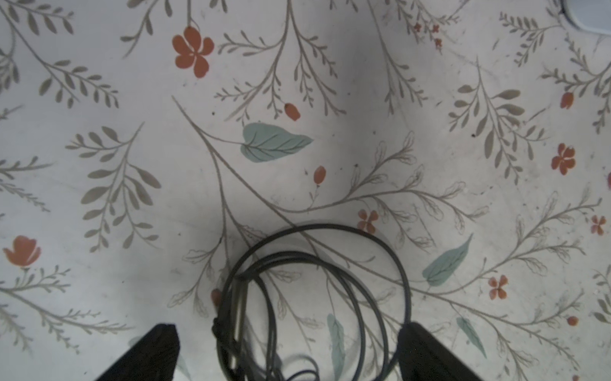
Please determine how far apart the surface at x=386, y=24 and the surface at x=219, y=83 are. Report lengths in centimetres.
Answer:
approximately 8.5cm
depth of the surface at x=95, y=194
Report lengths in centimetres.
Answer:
approximately 9.9cm
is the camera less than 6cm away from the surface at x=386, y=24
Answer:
nope
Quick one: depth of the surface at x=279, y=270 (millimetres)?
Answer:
approximately 120mm
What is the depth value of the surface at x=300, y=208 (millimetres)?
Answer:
approximately 121mm
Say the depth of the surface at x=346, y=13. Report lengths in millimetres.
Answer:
approximately 123mm
